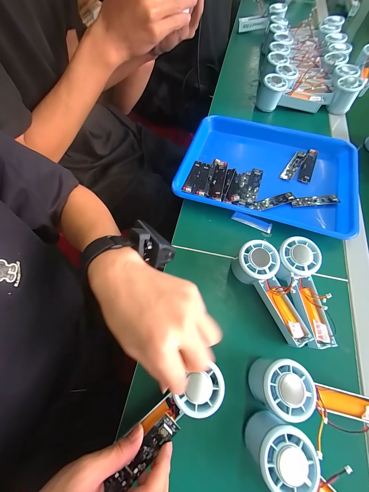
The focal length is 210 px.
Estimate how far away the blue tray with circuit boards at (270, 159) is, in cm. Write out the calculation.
Edge pixels: (187, 149), (359, 194)
True size ~ 36.3 cm
Size in pixels = sqrt((359 - 187)**2 + (194 - 149)**2) = 178 px
Depth = focal length * true size / size in pixels = 210 * 36.3 / 178 = 42.8 cm
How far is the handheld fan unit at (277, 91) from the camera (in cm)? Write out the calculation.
Edge pixels: (256, 100), (322, 101)
True size ~ 16.5 cm
Size in pixels = sqrt((322 - 256)**2 + (101 - 100)**2) = 66 px
Depth = focal length * true size / size in pixels = 210 * 16.5 / 66 = 52.5 cm
